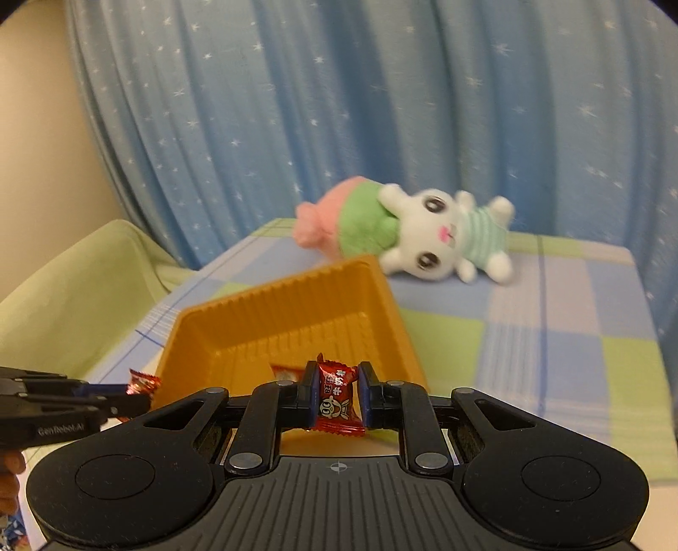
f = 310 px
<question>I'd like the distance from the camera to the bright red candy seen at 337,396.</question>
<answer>approx. 130 mm</answer>
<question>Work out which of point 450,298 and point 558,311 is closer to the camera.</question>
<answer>point 558,311</answer>
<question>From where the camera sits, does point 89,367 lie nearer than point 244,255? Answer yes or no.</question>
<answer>no</answer>
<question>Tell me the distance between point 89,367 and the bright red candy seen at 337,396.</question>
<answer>approx. 1427 mm</answer>
